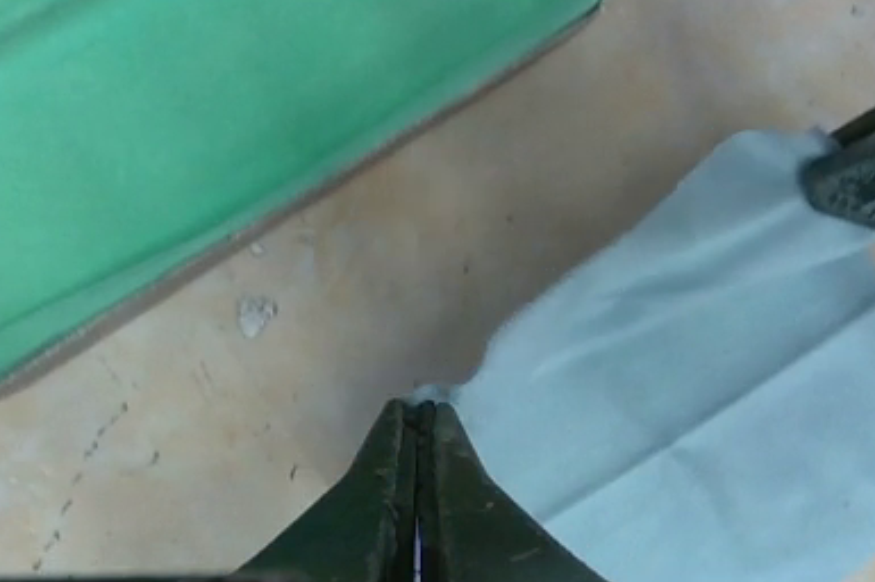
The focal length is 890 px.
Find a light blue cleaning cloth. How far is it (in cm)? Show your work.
Location: (714, 412)
Edge pixels: (616, 244), (843, 576)
Span in pixels = √((843 - 616)² + (576 - 244)²) = 402 px
Actual span ≈ 9.5 cm
Distance = focal length · actual span / span in pixels = 890 · 9.5 / 402 = 21.0 cm
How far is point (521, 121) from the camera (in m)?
0.202
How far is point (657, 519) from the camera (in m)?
0.201
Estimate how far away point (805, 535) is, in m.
0.206
